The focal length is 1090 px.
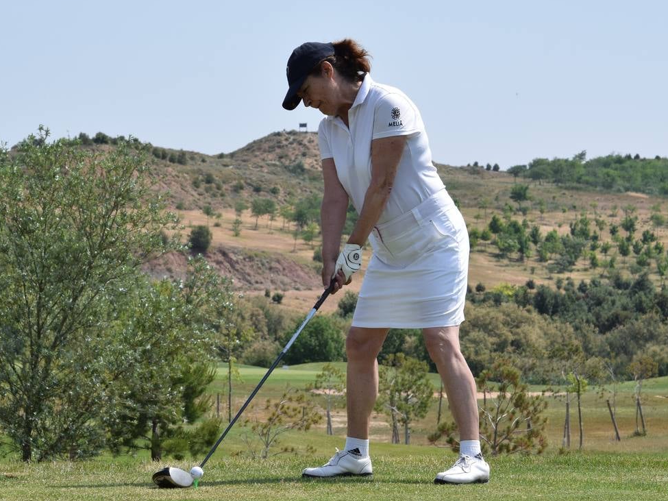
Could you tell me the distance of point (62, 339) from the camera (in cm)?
1721

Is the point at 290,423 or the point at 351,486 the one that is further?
the point at 290,423

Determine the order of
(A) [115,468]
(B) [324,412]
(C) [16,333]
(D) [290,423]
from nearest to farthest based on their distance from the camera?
(A) [115,468]
(C) [16,333]
(D) [290,423]
(B) [324,412]

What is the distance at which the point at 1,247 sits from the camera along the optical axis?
54.7 feet

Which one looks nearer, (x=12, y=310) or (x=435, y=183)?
(x=435, y=183)

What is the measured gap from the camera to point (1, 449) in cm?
2191

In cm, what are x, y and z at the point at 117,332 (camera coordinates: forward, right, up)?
(1797, -356, -134)

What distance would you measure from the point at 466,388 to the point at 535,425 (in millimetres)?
25855

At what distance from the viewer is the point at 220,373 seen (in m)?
65.9

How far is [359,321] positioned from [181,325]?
13.2 metres

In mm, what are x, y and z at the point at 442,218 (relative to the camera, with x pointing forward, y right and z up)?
(6068, 603, 178)

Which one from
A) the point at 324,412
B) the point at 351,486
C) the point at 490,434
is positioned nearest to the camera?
the point at 351,486

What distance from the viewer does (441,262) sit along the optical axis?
6.06 metres

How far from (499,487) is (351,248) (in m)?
1.49

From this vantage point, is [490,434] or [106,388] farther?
[490,434]

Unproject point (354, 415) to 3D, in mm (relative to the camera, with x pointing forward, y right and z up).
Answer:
(6443, 121, -972)

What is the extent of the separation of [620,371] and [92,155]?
202ft

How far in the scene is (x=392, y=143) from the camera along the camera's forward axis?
5852 millimetres

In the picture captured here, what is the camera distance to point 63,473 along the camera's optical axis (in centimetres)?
677

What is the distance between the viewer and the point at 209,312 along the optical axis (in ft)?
64.4

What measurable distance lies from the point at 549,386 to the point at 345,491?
154 ft

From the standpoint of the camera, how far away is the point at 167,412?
20.1 metres

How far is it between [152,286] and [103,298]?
7.37 ft
